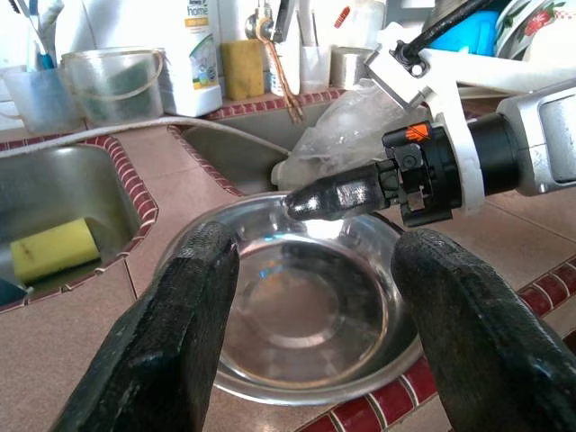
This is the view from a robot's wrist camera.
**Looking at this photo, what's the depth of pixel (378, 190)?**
approx. 206 millimeters

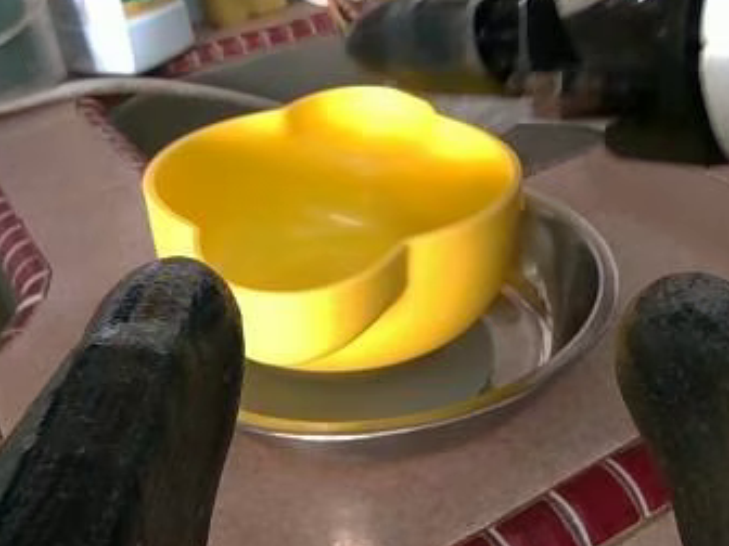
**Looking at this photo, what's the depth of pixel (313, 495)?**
approx. 237 millimeters

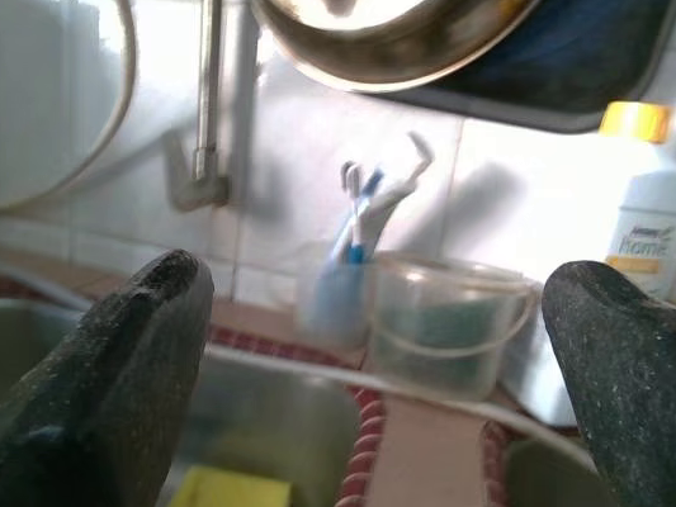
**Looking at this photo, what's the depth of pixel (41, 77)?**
approx. 501 millimeters

